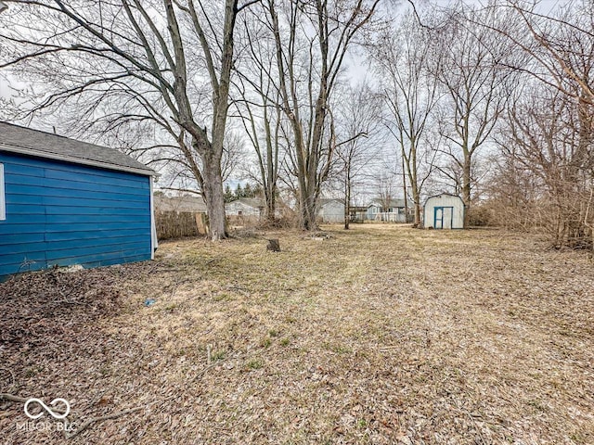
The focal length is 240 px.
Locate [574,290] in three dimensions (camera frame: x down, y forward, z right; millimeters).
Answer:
(973, 3449, 3953)

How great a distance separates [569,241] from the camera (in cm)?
621

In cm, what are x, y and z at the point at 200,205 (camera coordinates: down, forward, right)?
(-195, 2748, -1103)

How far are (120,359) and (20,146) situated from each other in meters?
4.01

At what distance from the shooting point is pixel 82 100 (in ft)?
23.4

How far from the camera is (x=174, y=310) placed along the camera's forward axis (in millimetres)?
3066

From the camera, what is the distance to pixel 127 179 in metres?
5.39

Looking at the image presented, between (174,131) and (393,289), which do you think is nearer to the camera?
(393,289)

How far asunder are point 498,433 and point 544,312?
93.1 inches

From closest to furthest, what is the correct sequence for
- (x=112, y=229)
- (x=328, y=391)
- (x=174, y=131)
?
(x=328, y=391), (x=112, y=229), (x=174, y=131)

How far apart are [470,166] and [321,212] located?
1894 centimetres

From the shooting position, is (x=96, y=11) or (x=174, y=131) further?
(x=174, y=131)

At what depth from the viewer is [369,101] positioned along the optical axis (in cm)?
1544

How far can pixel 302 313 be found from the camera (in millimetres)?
2961

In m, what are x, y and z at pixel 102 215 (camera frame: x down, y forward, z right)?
(-0.14, 4.95, -3.98)

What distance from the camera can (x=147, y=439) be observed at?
138 cm

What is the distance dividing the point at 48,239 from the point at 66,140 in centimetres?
259

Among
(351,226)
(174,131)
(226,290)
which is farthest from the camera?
(351,226)

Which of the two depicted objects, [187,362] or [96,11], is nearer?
[187,362]

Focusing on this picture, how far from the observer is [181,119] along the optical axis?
24.5ft

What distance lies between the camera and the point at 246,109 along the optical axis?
587 inches

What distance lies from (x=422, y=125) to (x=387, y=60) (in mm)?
8068

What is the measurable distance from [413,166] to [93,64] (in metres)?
17.8
